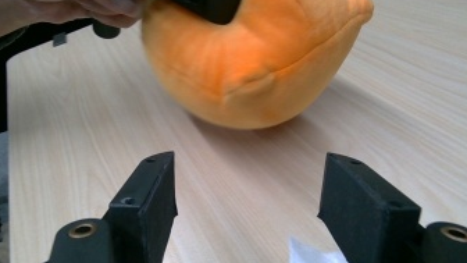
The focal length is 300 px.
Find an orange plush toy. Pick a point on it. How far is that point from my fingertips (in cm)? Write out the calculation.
Where the fingertips would meet: at (243, 169), depth ~ 11.2 cm
Orange plush toy: at (245, 71), depth ~ 17.3 cm
Forward = object depth - fingertip depth = 17.3 - 11.2 = 6.1 cm
Right of the fingertips ~ 0.6 cm
Down from the fingertips ~ -5.2 cm
Distance = sqrt(forward**2 + right**2 + down**2) = sqrt(6.1**2 + 0.6**2 + (-5.2)**2) = 8.0 cm
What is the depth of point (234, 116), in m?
0.20
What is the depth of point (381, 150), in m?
0.21
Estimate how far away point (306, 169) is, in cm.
21.5
